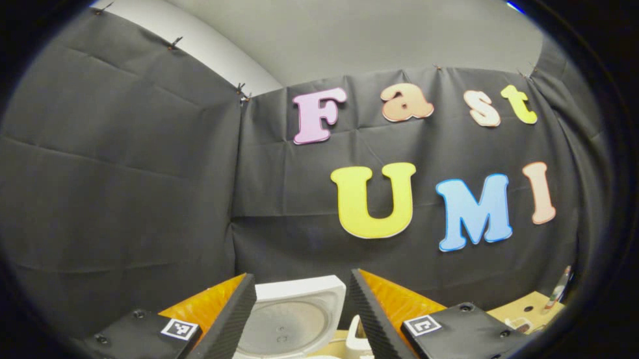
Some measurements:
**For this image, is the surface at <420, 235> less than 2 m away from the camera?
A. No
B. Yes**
B.

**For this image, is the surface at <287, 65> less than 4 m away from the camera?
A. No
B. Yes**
B.

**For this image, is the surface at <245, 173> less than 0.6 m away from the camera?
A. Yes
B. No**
B.

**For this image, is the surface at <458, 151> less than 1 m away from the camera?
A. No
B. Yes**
B.

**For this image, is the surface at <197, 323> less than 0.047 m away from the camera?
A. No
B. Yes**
A.

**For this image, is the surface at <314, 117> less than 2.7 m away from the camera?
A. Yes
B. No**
A.

